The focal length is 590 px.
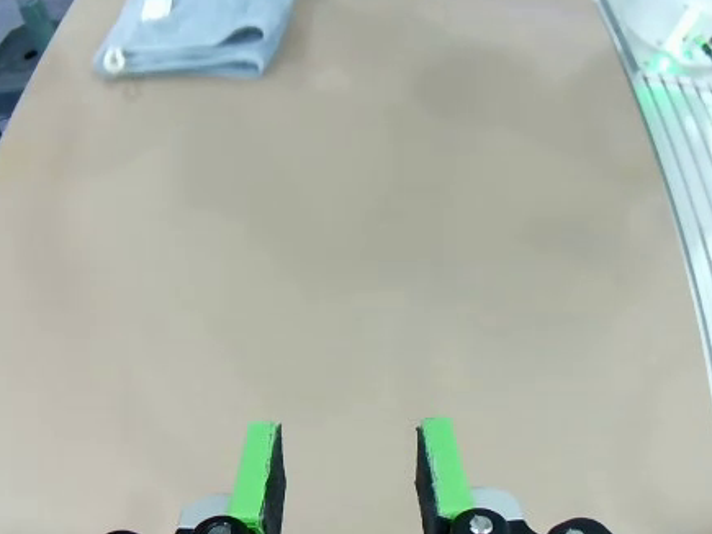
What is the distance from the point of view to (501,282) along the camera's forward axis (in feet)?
1.36

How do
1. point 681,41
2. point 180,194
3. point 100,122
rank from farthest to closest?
point 681,41, point 100,122, point 180,194

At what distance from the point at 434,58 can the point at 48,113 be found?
1.205 ft

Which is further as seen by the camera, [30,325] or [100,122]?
[100,122]

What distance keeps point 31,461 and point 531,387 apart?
337 millimetres

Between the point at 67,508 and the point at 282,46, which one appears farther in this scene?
the point at 282,46

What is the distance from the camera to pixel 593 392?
1.221ft

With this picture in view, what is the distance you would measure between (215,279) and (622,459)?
0.30 meters

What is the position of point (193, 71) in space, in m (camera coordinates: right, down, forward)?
(-0.150, -0.183, 0.520)

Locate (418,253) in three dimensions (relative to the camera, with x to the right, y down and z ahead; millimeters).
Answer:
(44, -10, 424)

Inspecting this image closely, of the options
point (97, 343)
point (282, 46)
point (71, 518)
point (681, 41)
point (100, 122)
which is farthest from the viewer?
point (681, 41)

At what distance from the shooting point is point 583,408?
36.6cm

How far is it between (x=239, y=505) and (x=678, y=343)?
383mm

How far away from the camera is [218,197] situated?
446mm

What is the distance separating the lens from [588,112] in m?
0.50

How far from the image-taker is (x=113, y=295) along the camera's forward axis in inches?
15.86

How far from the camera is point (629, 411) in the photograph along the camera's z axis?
36.4cm

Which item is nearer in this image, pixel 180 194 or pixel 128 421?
pixel 128 421

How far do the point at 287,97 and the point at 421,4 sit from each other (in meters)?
0.19

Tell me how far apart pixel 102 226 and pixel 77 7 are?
1.088 feet

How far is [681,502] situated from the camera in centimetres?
33.2

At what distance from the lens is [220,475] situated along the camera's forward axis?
13.48 inches

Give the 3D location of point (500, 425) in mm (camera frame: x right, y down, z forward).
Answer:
(92, 100, 361)
